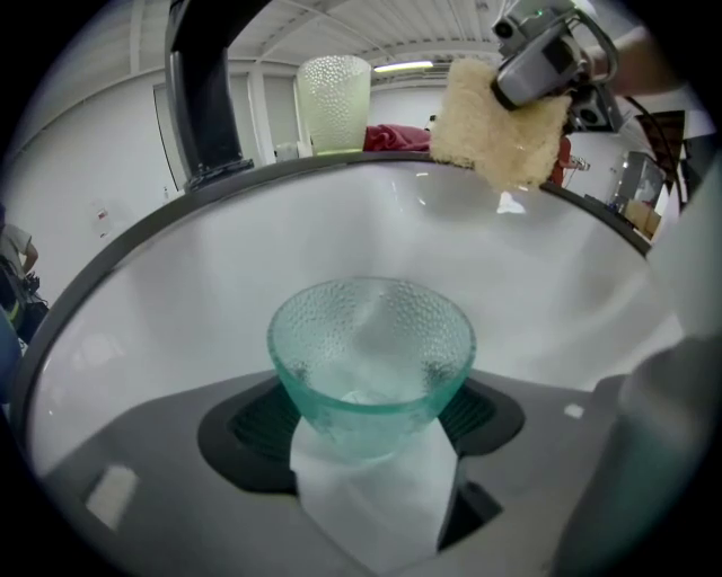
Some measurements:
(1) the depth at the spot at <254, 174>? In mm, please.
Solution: 88 mm
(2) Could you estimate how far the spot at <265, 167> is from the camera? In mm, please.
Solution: 92 mm
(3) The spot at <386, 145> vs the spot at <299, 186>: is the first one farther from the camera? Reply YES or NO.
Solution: YES
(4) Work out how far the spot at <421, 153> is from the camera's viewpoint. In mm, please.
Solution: 203 mm
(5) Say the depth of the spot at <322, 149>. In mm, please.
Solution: 151 mm
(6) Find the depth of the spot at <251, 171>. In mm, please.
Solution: 86 mm
